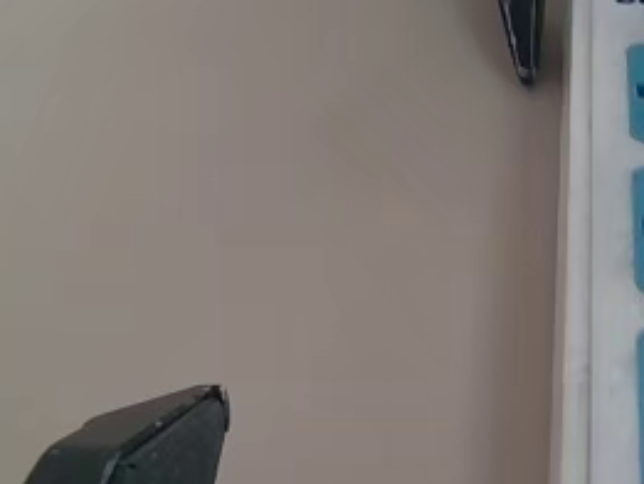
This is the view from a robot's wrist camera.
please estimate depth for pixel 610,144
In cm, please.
19.0 cm
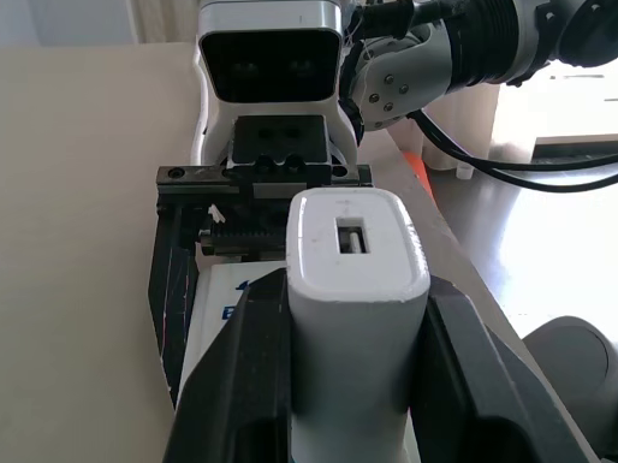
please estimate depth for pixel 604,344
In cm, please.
29.2 cm
